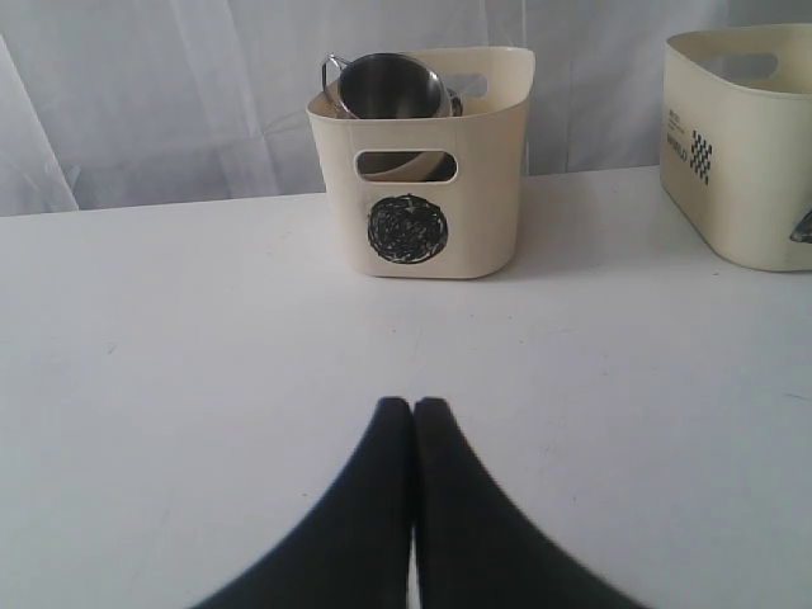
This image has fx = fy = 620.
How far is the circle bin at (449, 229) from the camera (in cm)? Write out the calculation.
Physical size ≈ 15.6 cm
Opposite edges: (320, 159), (520, 164)
Apparent size = √((520 - 320)² + (164 - 159)²) = 200 px
Depth = focal length · physical size / apparent size = 620 · 15.6 / 200 = 48.4 cm
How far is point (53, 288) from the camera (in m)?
0.582
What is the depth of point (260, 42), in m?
0.716
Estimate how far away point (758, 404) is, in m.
0.373
